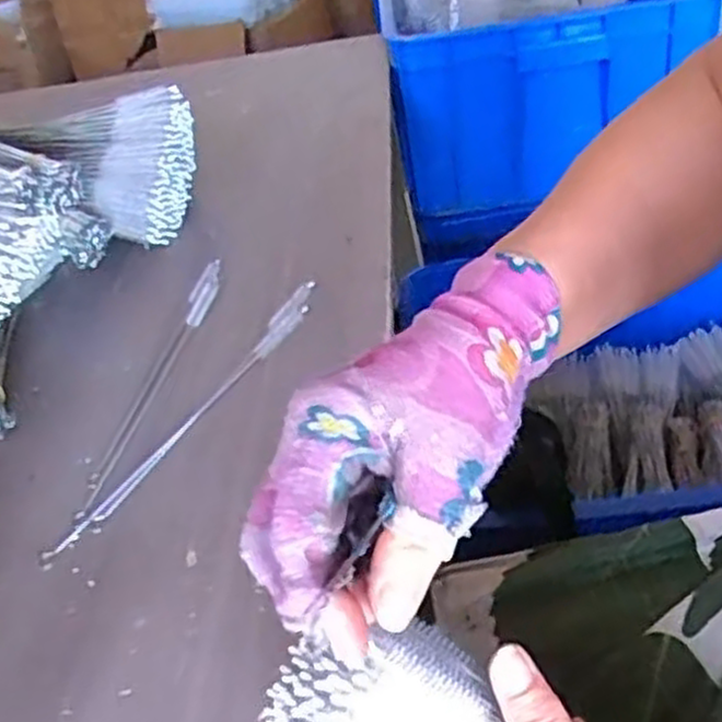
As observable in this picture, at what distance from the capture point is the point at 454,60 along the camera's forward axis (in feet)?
3.021

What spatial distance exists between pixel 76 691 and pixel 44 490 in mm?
142

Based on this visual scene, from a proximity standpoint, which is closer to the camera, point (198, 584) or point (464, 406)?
point (464, 406)

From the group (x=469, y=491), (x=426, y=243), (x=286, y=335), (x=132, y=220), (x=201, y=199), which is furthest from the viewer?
(x=426, y=243)

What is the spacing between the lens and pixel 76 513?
0.468 m

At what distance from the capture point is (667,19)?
90.0cm

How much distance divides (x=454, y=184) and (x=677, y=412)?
37.6 centimetres

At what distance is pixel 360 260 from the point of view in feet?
2.075

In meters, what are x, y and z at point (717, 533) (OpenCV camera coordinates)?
(0.200, 0.096, 0.455)

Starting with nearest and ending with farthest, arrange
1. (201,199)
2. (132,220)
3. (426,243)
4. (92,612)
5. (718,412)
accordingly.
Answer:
(92,612) < (132,220) < (201,199) < (718,412) < (426,243)

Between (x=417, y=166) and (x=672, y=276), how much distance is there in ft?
2.095

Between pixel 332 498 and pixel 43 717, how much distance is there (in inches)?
7.84

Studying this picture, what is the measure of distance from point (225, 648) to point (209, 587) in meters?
0.036

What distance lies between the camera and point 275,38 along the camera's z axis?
2.119 metres

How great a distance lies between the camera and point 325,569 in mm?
262

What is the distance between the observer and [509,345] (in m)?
0.297

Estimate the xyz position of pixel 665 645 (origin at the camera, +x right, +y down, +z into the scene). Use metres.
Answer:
(0.153, 0.142, 0.413)

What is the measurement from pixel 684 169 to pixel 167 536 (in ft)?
1.033

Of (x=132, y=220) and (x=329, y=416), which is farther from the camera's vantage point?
(x=132, y=220)

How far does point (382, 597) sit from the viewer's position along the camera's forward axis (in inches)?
10.69

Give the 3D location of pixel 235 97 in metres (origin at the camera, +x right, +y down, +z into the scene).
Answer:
(-0.154, -0.324, 0.996)

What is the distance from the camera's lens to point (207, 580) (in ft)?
1.370

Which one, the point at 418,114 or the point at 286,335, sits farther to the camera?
the point at 418,114
